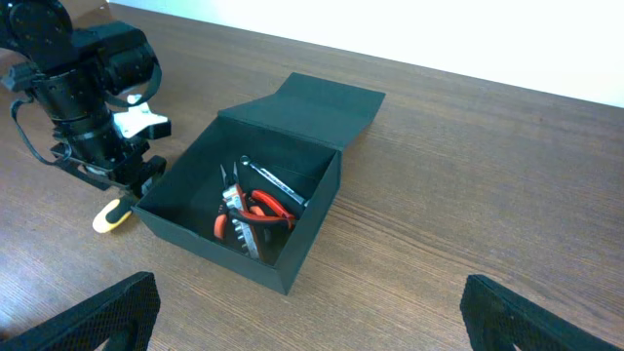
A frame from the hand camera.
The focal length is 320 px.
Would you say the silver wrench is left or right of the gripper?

left

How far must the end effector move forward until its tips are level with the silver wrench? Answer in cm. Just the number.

40.6

